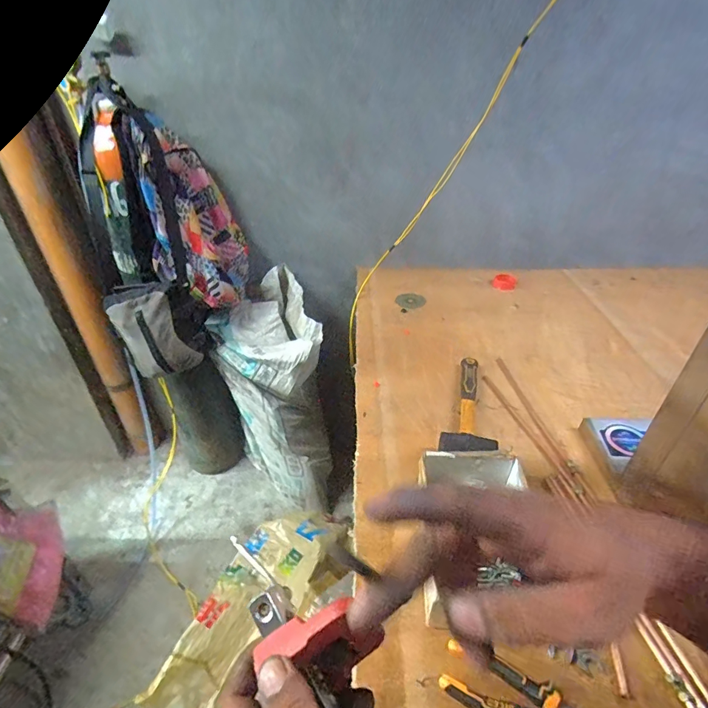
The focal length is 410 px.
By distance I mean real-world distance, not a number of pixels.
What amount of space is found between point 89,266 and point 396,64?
3.543 feet

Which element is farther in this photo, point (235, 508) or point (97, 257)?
point (235, 508)

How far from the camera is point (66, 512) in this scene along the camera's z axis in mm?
1488

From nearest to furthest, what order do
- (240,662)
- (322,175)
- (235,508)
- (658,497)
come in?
(240,662)
(658,497)
(322,175)
(235,508)

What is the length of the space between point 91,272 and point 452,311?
1.138 meters

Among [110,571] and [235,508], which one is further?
[235,508]

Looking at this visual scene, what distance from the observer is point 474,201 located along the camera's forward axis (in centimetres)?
143.2

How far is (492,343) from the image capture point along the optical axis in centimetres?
105.7

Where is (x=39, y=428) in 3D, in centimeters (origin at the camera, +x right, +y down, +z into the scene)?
(-122.3, 28.9, 158.8)

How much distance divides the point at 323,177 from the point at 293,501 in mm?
1157

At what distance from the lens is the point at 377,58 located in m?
1.082

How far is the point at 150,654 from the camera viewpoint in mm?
1172

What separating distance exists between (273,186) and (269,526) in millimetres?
1067

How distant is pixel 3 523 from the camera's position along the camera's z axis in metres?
1.000

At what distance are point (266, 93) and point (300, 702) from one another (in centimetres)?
120.9

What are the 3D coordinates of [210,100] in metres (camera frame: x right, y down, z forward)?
(-0.376, -0.663, 1.070)

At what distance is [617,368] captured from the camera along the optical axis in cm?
99.9

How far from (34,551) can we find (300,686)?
46.25 inches

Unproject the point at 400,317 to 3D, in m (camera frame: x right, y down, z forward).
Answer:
(0.129, -0.102, 1.137)

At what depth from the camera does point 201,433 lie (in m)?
1.533

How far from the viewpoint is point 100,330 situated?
140.1 cm

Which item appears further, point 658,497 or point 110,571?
point 110,571

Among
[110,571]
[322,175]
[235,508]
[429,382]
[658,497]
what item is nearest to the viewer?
[658,497]
